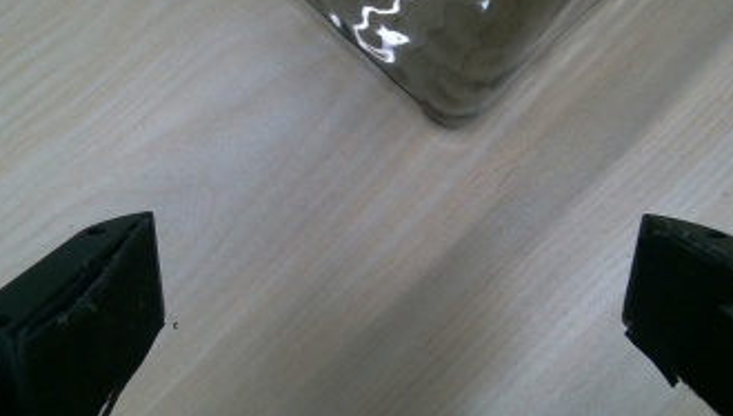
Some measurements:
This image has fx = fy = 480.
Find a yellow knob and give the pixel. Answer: Not in view.
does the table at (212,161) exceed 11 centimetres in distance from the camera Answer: Yes.
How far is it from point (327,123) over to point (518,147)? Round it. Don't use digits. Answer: Six centimetres.
